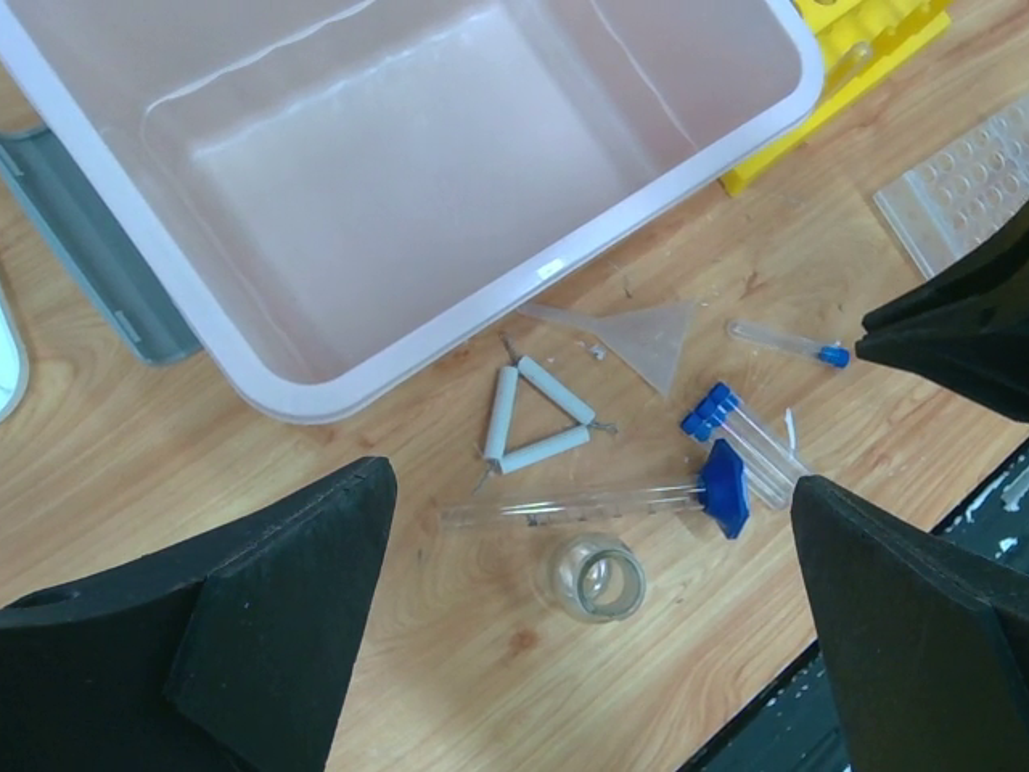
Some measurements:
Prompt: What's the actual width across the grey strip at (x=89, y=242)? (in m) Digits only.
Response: 0.022

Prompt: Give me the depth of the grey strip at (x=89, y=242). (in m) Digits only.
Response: 0.244

